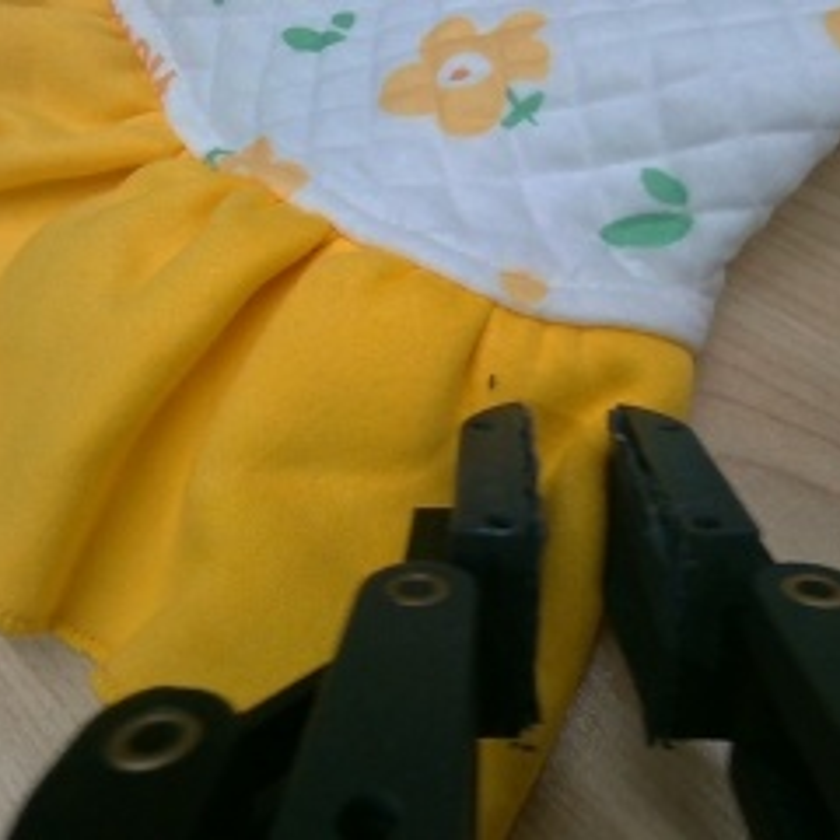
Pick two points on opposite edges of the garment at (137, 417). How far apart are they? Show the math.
Actual size ≈ 8.0 cm
Endpoints: (16, 630), (283, 162)
Size in pixels = √((283 - 16)² + (630 - 162)²) = 539 px
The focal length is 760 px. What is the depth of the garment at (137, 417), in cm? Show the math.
Distance from the camera = focal length × actual size / size in pixels = 760 × 8.0 / 539 = 11.3 cm
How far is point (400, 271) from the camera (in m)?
0.114
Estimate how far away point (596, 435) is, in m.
0.099
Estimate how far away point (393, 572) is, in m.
0.071
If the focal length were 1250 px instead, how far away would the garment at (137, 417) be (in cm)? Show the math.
Distance from the camera = focal length × actual size / size in pixels = 1250 × 8.0 / 539 = 18.6 cm
